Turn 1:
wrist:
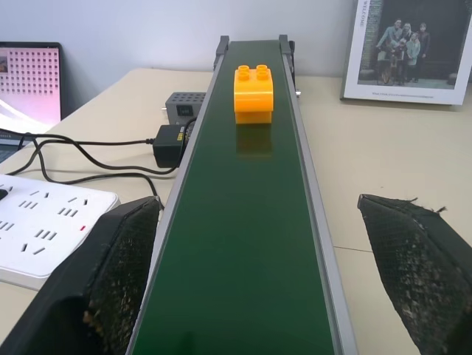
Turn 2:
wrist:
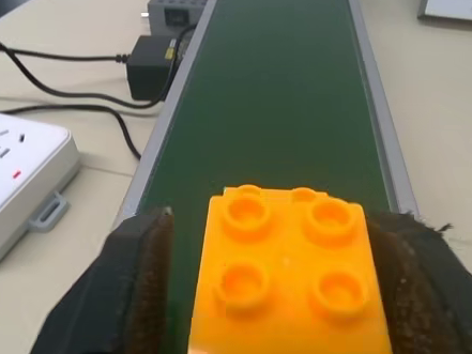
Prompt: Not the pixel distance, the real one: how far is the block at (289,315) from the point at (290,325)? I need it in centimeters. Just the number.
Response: 0.2

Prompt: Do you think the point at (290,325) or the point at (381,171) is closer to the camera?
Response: point at (290,325)

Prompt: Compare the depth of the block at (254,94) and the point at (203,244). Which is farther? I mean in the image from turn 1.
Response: block at (254,94)

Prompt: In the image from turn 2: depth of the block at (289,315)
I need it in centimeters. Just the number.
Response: 7.3

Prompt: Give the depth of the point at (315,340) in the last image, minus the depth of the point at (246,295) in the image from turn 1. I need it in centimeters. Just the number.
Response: -6.1

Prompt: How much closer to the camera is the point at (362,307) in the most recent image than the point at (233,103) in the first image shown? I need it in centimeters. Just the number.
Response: 22.6

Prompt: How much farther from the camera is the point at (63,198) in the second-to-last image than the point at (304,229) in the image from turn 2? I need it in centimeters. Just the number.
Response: 17.6

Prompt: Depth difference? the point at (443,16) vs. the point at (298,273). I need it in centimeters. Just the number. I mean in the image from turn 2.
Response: 34.5

